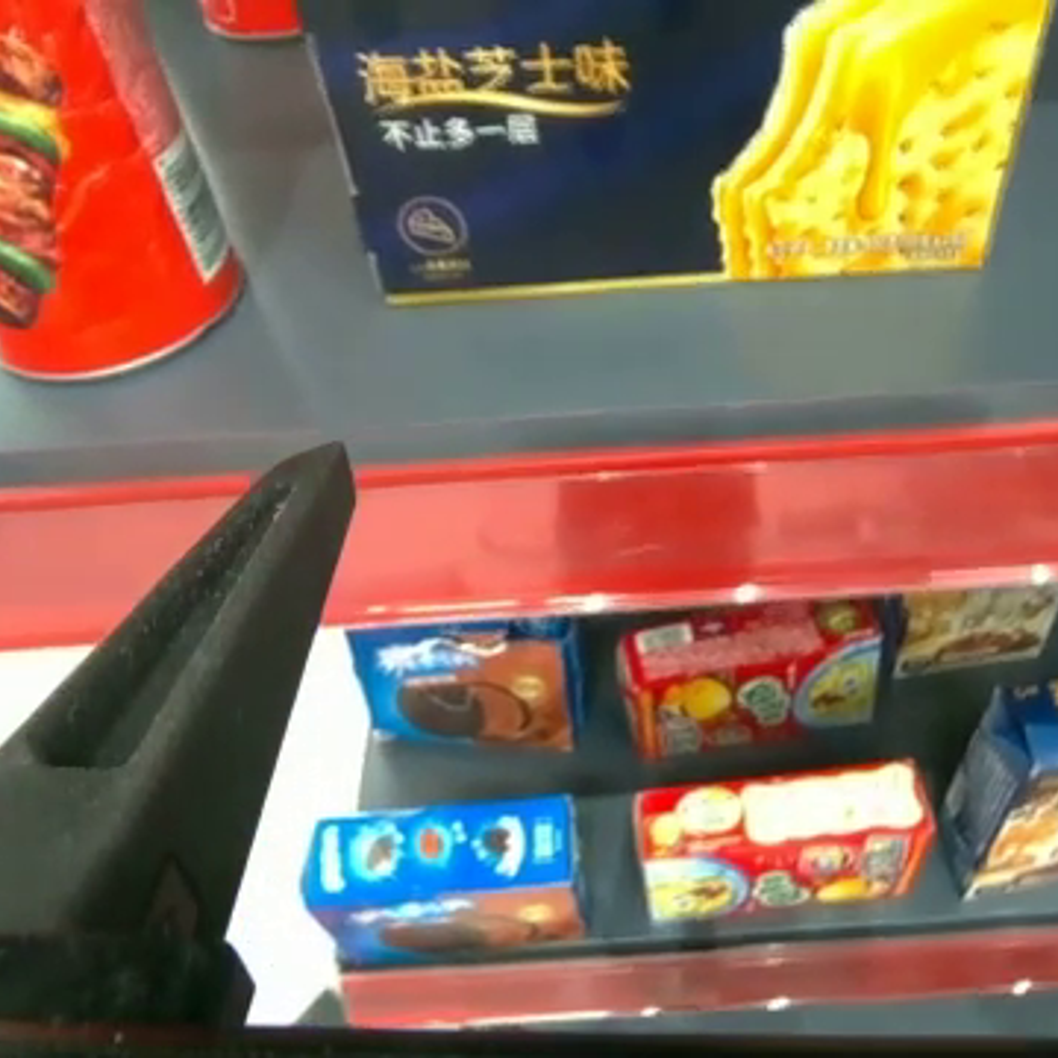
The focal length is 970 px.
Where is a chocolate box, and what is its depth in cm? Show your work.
Location: (436, 883)
Edges: (304, 898), (575, 867)
Span in the image = √((575 - 304)² + (898 - 867)²) = 273 px
Real span ≈ 12.9 cm
Depth = focal length × real span / span in the image = 970 × 12.9 / 273 = 45.8 cm
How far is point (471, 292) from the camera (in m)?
0.238
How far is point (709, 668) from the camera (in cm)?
52.7
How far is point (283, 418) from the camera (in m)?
0.215
